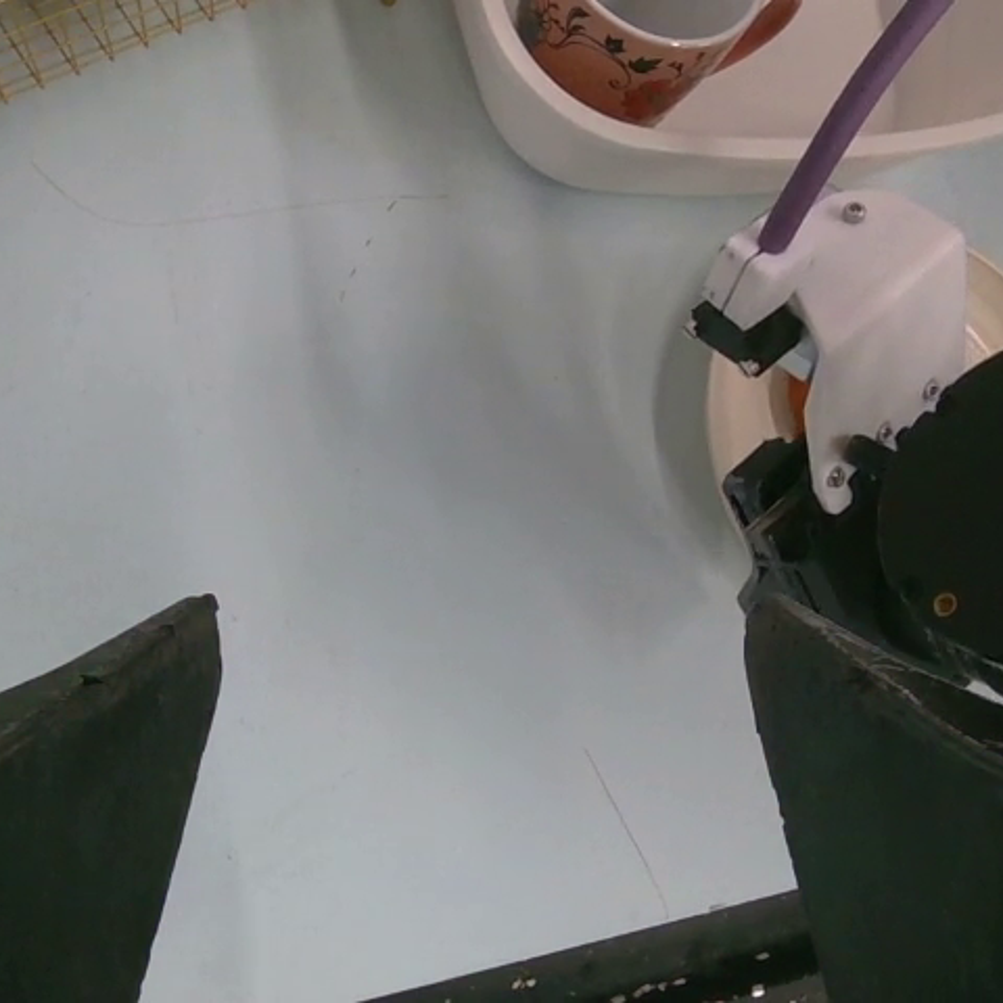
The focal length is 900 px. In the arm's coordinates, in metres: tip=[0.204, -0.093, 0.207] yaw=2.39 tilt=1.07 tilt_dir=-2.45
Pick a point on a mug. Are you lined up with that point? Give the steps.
Mug: at (630, 53)
Spot straight below the gripper: (363, 648)
Error right in the picture ~ 0.075 m
Error up in the picture ~ 0.196 m
Picture right, in the arm's axes = (cos(yaw), sin(yaw)) = (cos(2.39), sin(2.39)) = (-0.731, 0.683)
Picture up, in the arm's axes = (-sin(yaw), cos(yaw)) = (-0.683, -0.731)
Move = error right * picture right + error up * picture up = 0.075 * (-0.731, 0.683) + 0.196 * (-0.683, -0.731) = (-0.189, -0.092) m
Goal = tip + move = (0.204, -0.093) + (-0.189, -0.092) = (0.015, -0.185) m
Length of the move = sqrt((-0.189)**2 + (-0.092)**2) = 0.210 m
Lined up (within 0.02 m)? 0.210 >= 0.02, so no
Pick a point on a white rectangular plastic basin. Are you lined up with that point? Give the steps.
White rectangular plastic basin: at (985, 78)
Spot straight below the gripper: (363, 648)
Error right in the picture ~ 0.273 m
Error up in the picture ~ 0.258 m
Picture right, in the arm's axes = (cos(yaw), sin(yaw)) = (cos(2.39), sin(2.39)) = (-0.731, 0.683)
Picture up, in the arm's axes = (-sin(yaw), cos(yaw)) = (-0.683, -0.731)
Move = error right * picture right + error up * picture up = 0.273 * (-0.731, 0.683) + 0.258 * (-0.683, -0.731) = (-0.376, -0.002) m
Goal = tip + move = (0.204, -0.093) + (-0.376, -0.002) = (-0.172, -0.095) m
Length of the move = sqrt((-0.376)**2 + (-0.002)**2) = 0.376 m
Lined up (within 0.02 m)? 0.376 >= 0.02, so no
